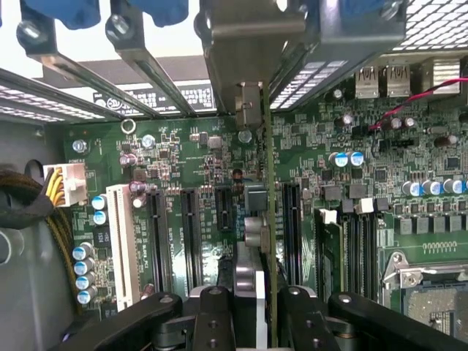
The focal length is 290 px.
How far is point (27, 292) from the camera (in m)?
0.15
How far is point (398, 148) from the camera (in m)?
0.18
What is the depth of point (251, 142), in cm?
17.7
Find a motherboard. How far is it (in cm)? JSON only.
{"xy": [371, 204], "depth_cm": 16.1}
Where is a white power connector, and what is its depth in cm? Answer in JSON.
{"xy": [74, 175], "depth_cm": 16.1}
